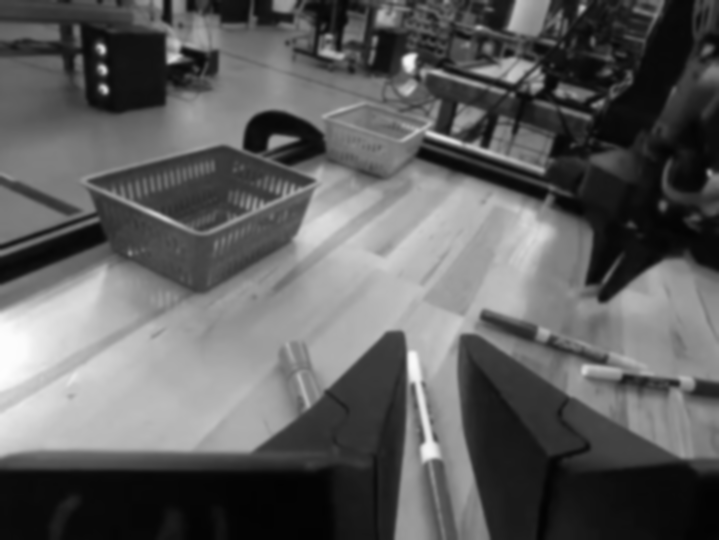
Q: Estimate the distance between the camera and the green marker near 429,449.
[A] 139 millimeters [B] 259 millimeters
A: [B] 259 millimeters
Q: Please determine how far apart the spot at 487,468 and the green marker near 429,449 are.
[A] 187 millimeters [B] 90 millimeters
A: [A] 187 millimeters
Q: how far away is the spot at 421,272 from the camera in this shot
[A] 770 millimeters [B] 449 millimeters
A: [B] 449 millimeters
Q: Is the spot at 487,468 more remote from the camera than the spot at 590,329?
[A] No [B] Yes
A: [A] No
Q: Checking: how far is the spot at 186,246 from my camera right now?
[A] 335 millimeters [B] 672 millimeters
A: [A] 335 millimeters
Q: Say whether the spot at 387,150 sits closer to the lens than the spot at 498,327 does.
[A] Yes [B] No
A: [B] No
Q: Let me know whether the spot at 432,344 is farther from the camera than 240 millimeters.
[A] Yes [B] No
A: [A] Yes
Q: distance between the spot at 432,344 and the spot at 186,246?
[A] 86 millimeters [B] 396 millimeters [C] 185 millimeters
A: [C] 185 millimeters
